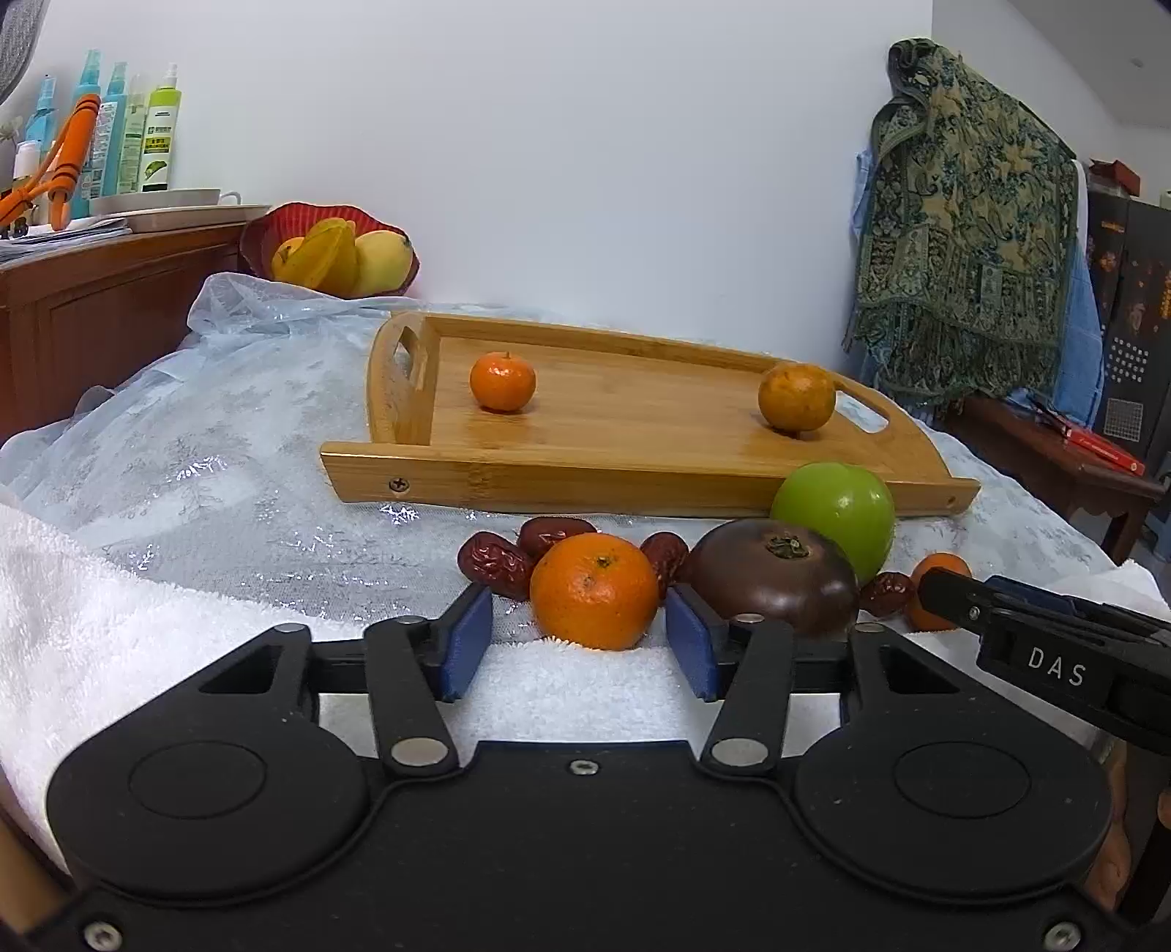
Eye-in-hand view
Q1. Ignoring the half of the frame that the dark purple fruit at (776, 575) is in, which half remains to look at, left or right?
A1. Left

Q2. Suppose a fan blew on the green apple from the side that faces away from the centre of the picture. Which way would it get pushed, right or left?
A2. Left

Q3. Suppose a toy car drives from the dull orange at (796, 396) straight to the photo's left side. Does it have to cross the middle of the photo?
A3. Yes

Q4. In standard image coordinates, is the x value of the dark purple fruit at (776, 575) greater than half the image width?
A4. Yes

